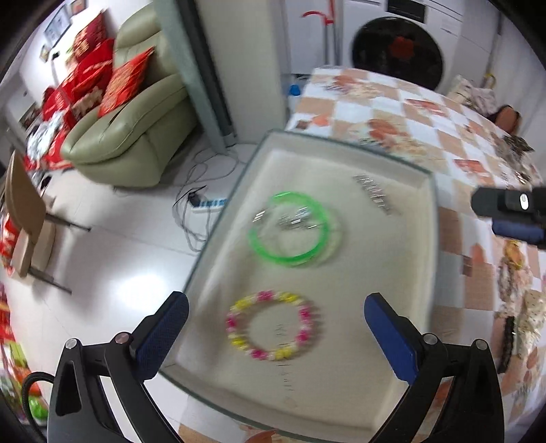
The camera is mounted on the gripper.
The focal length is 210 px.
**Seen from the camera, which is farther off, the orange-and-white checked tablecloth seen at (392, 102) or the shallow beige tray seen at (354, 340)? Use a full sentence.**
Given the orange-and-white checked tablecloth seen at (392, 102) and the shallow beige tray seen at (354, 340), the farther one from the lens is the orange-and-white checked tablecloth.

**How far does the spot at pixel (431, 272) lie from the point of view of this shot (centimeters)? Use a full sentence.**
Looking through the camera, the spot at pixel (431, 272) is about 15.5 cm away.

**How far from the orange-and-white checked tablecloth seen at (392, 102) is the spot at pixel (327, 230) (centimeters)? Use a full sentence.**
The real-world distance between the spot at pixel (327, 230) and the orange-and-white checked tablecloth seen at (392, 102) is approximately 33.3 cm.

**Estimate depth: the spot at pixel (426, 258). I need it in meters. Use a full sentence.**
The depth of the spot at pixel (426, 258) is 0.173 m.

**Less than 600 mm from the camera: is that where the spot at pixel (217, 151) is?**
no

